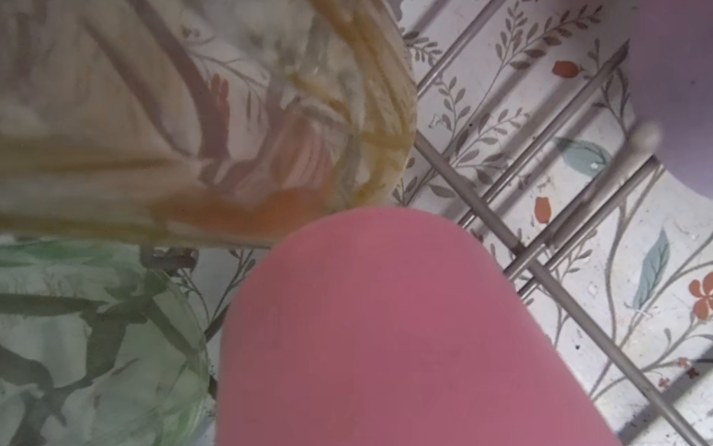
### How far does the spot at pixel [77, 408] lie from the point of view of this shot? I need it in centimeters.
~11.1 centimeters

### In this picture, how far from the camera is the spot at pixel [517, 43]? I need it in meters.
~0.187 meters

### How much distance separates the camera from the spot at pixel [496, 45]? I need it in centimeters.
~18.9 centimeters

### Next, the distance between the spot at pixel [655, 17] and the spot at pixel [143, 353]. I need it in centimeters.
~15.8 centimeters

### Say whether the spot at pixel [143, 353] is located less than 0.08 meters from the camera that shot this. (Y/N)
N

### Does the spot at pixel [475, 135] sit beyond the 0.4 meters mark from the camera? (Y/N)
N

